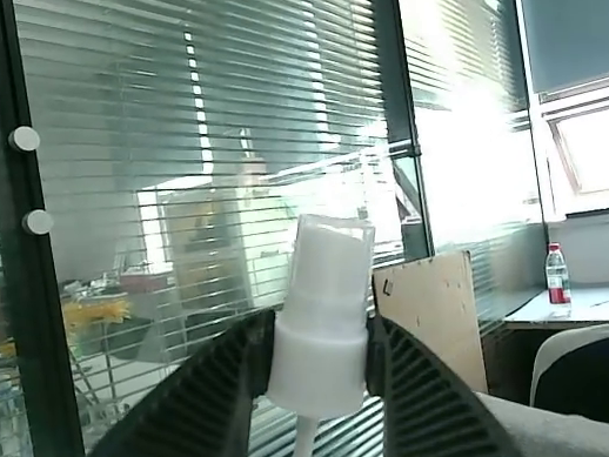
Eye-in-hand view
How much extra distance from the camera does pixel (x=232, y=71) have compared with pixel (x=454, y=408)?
0.969 m
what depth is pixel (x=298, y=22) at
1.219 m
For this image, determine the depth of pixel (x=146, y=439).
0.087 m
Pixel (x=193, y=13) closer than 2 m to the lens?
yes
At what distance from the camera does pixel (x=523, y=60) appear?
2.142 m
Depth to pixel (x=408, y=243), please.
1.436 m
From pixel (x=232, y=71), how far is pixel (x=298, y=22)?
0.256 m
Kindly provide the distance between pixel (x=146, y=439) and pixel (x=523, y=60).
2.365 m
